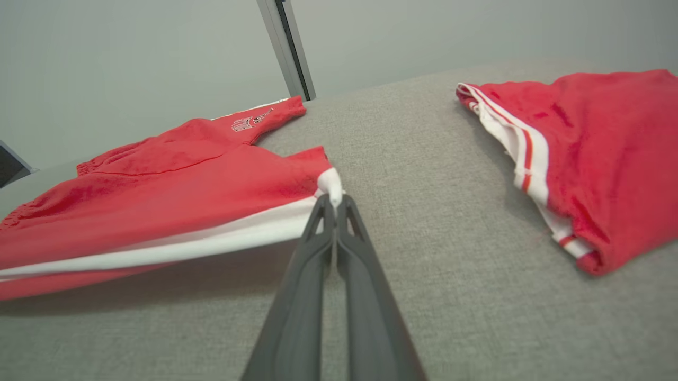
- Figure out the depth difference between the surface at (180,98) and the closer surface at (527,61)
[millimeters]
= 335
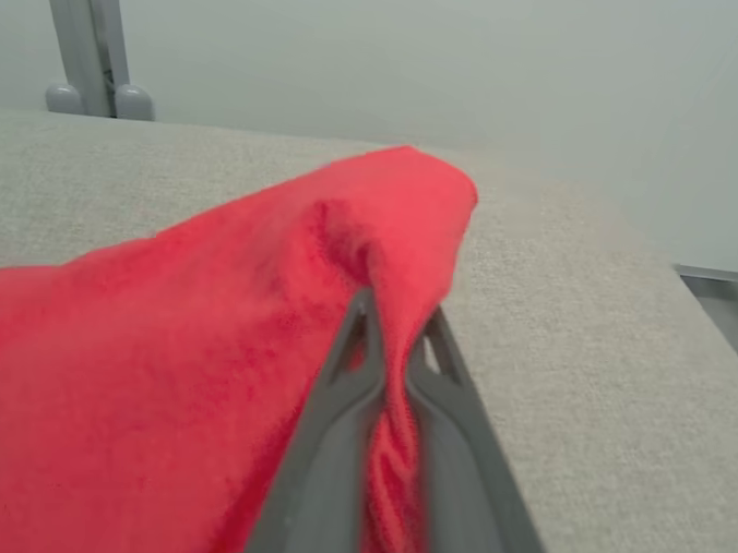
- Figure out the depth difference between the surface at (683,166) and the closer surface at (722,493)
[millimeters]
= 531
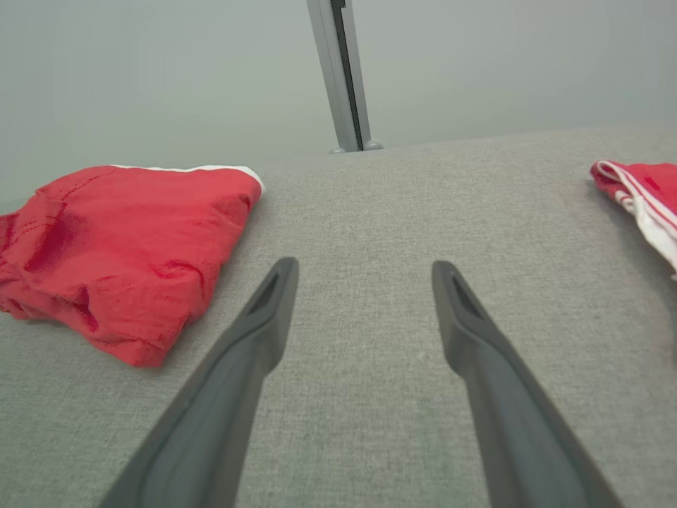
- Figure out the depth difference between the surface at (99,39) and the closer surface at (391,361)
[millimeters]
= 439
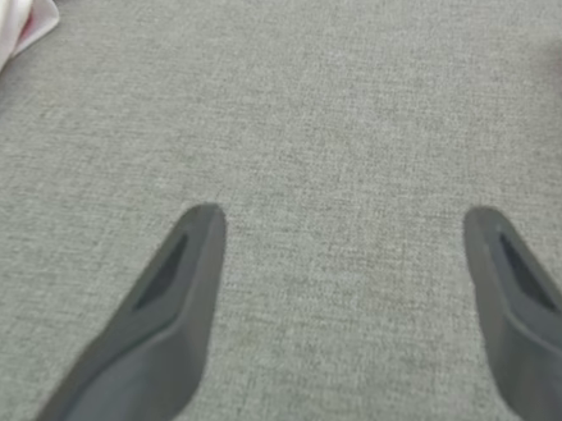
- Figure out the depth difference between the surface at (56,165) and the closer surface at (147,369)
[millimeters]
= 129
